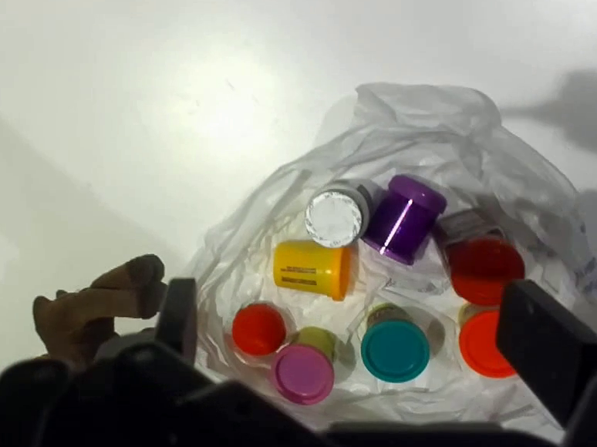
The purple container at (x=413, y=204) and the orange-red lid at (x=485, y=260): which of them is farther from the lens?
purple container
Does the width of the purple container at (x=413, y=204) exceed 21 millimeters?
yes
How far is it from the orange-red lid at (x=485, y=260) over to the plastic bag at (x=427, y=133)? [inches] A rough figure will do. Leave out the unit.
5
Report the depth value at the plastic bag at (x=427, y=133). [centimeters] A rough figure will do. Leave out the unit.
44
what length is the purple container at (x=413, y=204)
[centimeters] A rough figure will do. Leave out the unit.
6
